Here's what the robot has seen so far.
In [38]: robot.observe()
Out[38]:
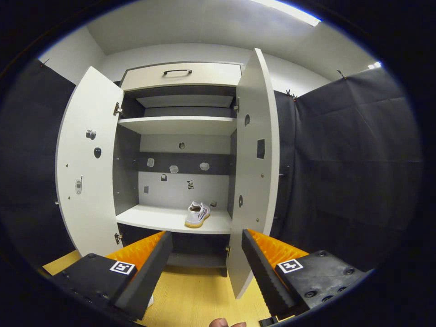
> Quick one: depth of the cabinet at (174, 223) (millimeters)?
519 millimeters
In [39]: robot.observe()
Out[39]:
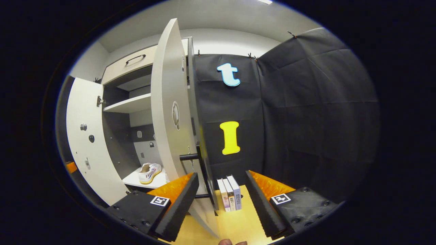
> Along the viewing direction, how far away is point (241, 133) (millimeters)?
965 millimeters
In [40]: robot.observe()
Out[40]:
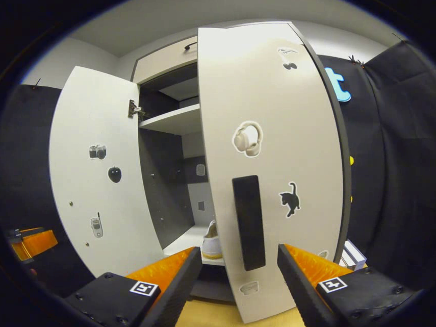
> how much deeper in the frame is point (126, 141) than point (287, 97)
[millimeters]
135 millimeters
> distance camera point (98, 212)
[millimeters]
264 millimeters
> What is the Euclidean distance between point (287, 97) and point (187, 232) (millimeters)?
623 millimeters
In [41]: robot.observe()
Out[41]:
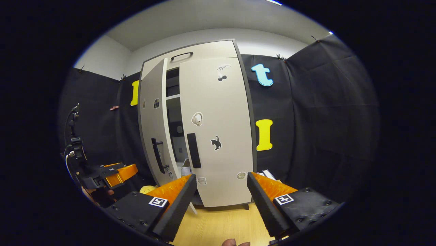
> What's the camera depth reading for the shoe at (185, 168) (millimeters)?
500 millimeters
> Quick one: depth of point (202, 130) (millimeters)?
405 millimeters
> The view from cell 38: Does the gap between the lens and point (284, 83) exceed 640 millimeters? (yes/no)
yes
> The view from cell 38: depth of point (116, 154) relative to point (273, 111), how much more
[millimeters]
244 millimeters
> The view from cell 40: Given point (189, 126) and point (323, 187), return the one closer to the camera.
point (323, 187)
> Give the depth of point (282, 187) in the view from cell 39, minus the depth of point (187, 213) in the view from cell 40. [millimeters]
-582 millimeters
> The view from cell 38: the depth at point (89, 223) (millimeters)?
279 millimeters
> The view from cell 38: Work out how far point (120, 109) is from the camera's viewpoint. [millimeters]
434 millimeters
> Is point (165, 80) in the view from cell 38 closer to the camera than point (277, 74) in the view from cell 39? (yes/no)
yes
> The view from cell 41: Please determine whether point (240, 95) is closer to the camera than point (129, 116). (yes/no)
yes
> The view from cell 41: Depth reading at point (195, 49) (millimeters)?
408 millimeters
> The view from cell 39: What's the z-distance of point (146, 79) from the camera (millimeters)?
486 millimeters
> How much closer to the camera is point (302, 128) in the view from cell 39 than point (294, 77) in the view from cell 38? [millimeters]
604 millimeters
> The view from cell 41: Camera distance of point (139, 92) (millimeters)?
421 millimeters
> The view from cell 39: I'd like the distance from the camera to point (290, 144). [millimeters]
737 millimeters
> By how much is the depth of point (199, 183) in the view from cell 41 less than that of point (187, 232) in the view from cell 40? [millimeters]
195 millimeters
